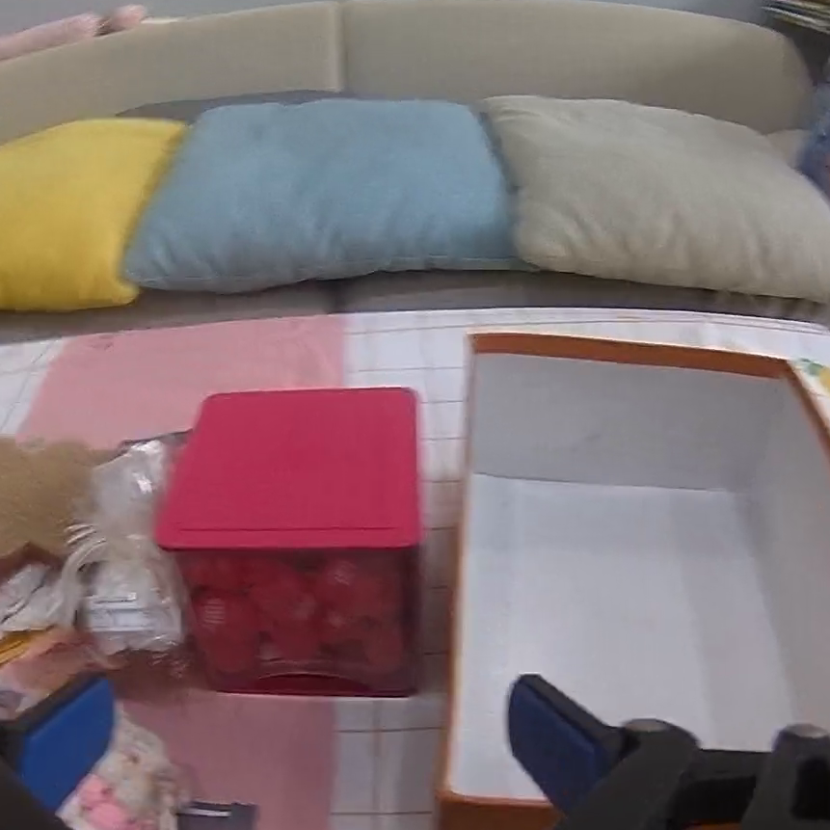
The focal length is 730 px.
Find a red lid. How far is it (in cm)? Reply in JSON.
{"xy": [294, 468], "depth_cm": 34.5}
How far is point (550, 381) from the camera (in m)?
0.431
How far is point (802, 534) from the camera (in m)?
0.358
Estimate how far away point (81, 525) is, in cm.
36.6
